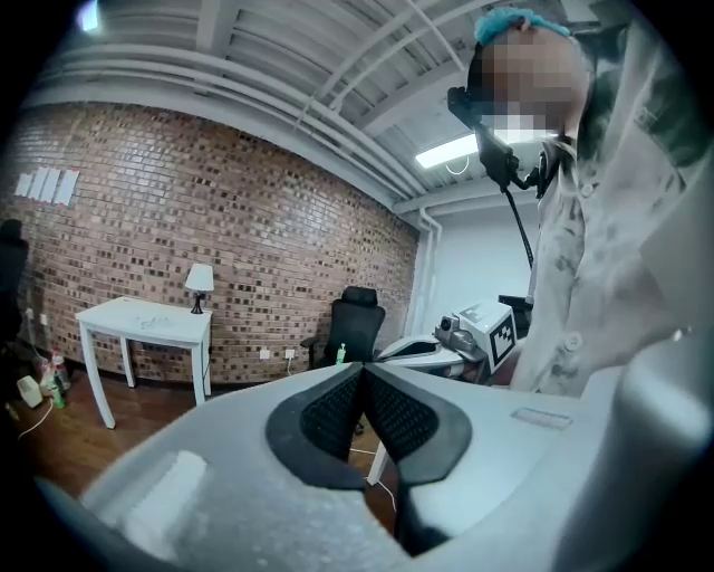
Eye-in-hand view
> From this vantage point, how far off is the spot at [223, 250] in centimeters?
around 114.5 cm
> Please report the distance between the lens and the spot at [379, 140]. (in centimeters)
around 163.8 cm
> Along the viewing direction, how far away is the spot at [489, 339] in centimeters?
around 16.8 cm
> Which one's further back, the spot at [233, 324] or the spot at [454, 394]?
the spot at [233, 324]
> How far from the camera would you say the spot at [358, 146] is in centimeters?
around 141.1 cm
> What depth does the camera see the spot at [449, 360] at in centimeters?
around 18.1 cm
